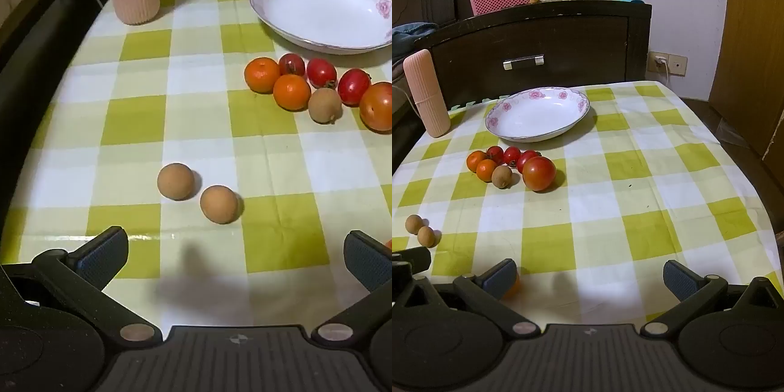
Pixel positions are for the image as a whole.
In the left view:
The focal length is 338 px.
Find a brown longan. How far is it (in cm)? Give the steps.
Location: (325, 106)
Edge pixels: (325, 87), (325, 124)
Span in the image = 124 − 87 = 37 px
Actual span ≈ 3.1 cm
Depth = focal length × actual span / span in the image = 338 × 3.1 / 37 = 28.3 cm
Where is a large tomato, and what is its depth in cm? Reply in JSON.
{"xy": [383, 107], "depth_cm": 25.5}
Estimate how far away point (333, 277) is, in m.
0.20
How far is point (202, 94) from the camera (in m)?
0.30
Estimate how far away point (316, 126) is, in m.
0.28
